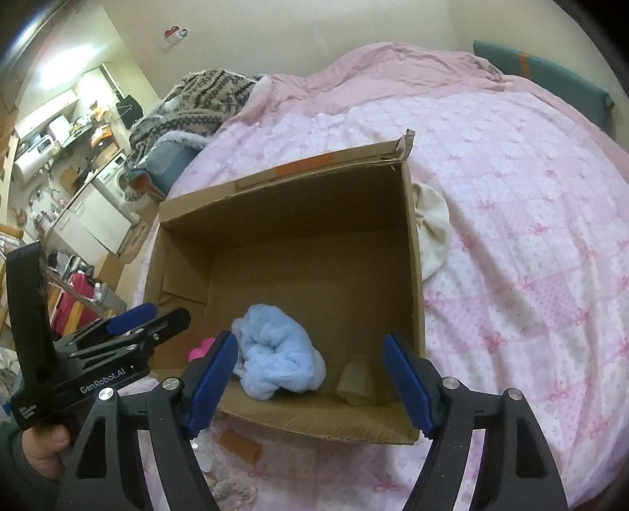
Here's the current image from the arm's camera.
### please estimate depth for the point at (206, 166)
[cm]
55

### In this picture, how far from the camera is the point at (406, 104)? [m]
0.58

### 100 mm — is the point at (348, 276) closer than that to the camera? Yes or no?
No

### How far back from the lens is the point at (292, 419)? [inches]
6

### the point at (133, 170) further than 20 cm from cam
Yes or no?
Yes

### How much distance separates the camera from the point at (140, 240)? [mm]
1960

